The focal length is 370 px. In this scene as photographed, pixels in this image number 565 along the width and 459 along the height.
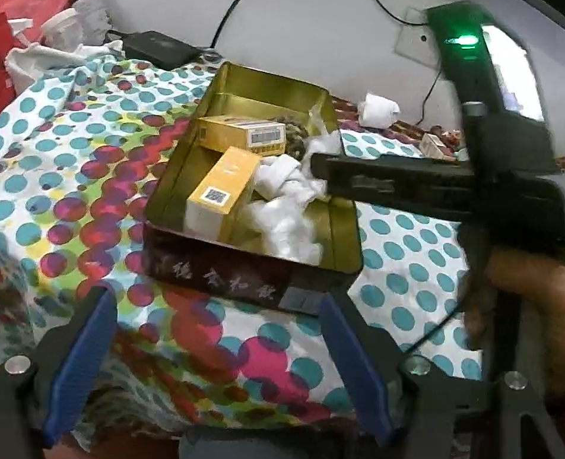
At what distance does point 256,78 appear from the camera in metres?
0.471

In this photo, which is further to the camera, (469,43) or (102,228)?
(102,228)

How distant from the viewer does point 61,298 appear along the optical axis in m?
0.227

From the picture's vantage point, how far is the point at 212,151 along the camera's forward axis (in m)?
0.374

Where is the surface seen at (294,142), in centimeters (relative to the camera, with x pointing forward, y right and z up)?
(36.7, 1.4, 8.8)

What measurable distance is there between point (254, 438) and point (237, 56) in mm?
585

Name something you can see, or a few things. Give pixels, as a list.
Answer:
- tin [252,245]

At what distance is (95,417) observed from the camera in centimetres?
37.2

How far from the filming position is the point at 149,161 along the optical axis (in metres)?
0.345

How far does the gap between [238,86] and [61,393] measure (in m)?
0.476

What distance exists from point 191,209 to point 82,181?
137mm

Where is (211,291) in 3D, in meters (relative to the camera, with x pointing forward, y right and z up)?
(0.255, -0.050, -0.045)

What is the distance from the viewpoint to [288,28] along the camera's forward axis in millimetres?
552

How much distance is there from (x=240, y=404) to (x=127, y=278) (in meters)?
0.123

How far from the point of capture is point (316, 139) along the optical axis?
1.154ft

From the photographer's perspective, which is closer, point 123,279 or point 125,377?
point 123,279

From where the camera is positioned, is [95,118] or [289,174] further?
[95,118]

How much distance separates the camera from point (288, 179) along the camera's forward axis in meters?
0.326
